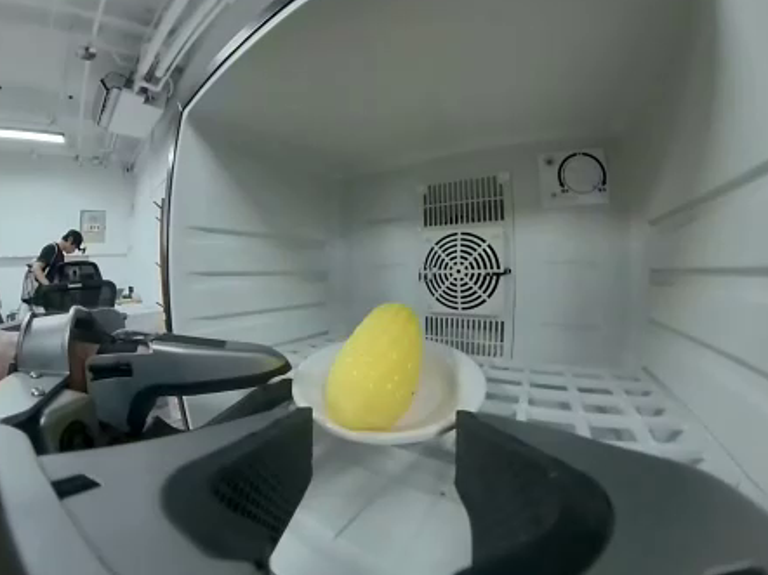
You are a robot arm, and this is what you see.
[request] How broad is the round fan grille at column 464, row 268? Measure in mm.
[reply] I'd put it at 82mm.
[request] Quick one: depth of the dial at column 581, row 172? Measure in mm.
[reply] The dial at column 581, row 172 sits about 203mm away.
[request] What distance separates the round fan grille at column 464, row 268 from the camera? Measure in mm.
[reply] The round fan grille at column 464, row 268 sits about 265mm away.
